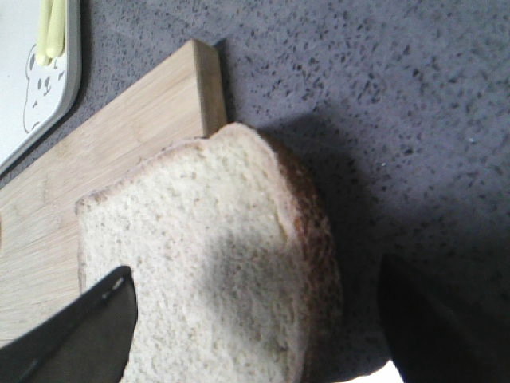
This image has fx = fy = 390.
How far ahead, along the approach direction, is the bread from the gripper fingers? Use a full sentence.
For the fingertips to be even with the bread, the arm must advance 2.7 cm.
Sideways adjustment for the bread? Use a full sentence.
Measured sideways from the fingers, the position of the bread is 1.5 cm to the left.
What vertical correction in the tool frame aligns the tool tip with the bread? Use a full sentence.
Viewed through the wrist-mounted camera, the bread is displaced vertically from the gripper's boresight by 0.8 cm up.
